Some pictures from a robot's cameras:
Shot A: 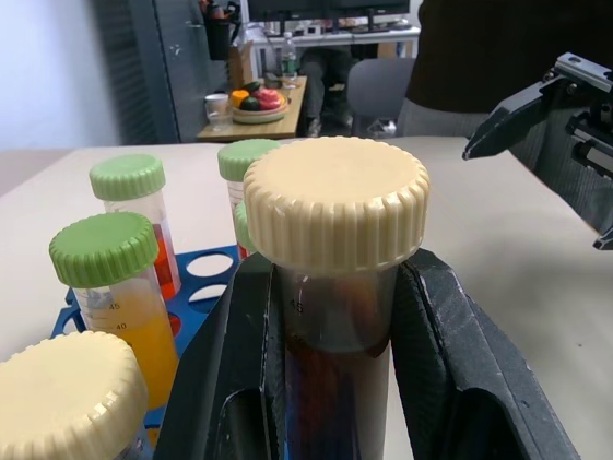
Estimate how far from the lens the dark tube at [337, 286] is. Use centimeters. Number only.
7.3
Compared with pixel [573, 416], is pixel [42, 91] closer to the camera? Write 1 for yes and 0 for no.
0
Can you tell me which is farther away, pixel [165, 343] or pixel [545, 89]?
pixel [545, 89]
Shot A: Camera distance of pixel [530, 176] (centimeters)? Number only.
49.3
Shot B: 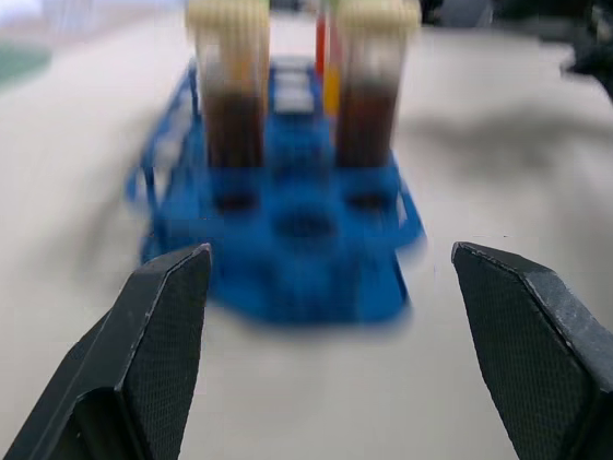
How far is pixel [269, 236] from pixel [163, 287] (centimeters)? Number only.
11.0
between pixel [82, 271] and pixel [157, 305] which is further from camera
pixel [82, 271]
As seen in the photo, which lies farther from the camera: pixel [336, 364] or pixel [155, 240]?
pixel [155, 240]
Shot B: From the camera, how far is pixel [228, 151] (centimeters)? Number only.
21.1
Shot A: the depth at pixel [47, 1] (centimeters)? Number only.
88.0
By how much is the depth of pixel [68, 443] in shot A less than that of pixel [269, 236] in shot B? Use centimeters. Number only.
10.2
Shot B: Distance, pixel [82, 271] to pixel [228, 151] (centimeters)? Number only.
9.6
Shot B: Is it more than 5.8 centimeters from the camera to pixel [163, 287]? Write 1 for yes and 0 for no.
1
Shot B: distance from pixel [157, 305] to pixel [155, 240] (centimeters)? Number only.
16.4
